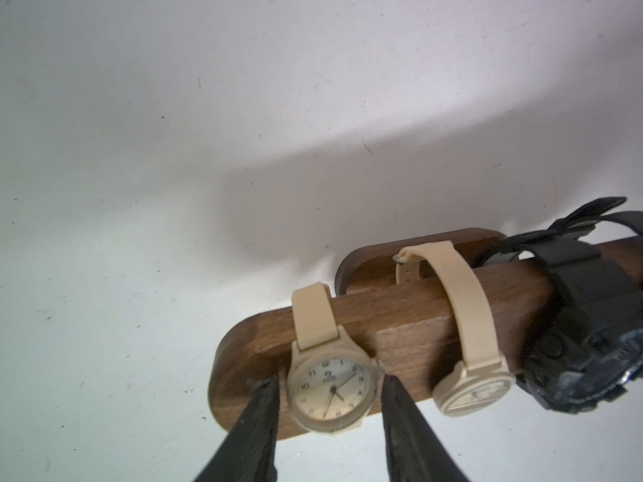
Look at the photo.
| stand (x, y) | (x=406, y=329) |
